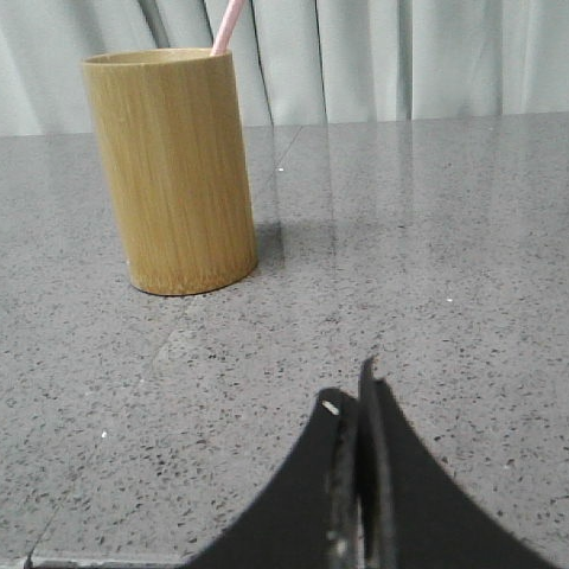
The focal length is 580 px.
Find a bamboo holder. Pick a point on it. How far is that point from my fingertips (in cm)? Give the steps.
Where the fingertips would meet: pixel (359, 430), depth ≈ 11.7 cm
Bamboo holder: pixel (162, 103), depth ≈ 29.7 cm
Forward = object depth - fingertip depth = 29.7 - 11.7 = 18.0 cm
Right of the fingertips ≈ -9.5 cm
Down from the fingertips ≈ -11.6 cm
Distance = √(forward² + right² + down²) = √(18.0² + (-9.5)² + (-11.6)²) = 23.4 cm
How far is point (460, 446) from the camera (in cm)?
22.0
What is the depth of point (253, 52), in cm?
72.4
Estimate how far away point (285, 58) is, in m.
0.720
